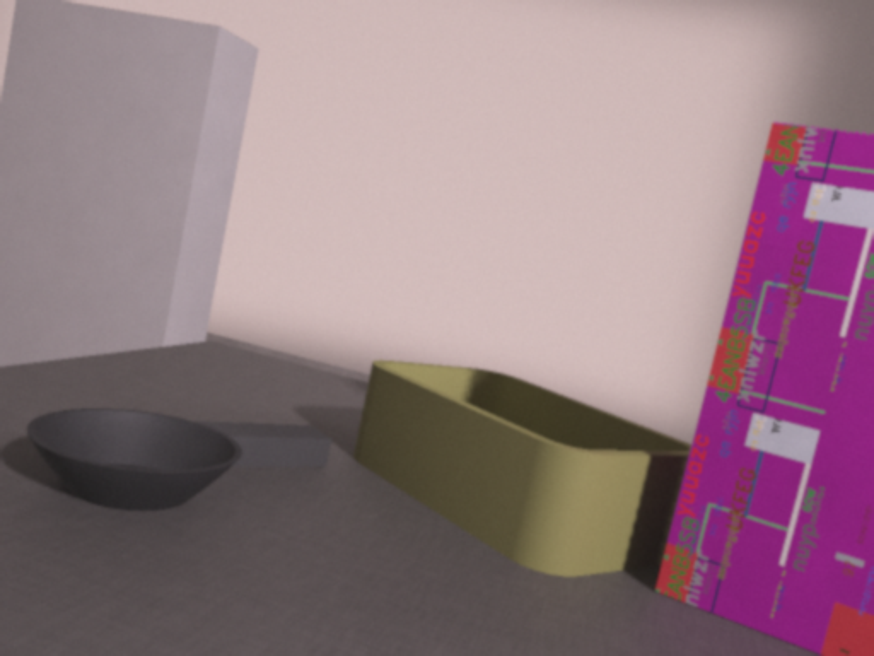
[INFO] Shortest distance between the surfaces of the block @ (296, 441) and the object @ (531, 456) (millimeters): 27 mm
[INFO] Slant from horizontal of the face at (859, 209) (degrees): 90°
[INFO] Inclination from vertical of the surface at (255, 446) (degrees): 2°
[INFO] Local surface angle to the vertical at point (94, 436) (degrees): 39°
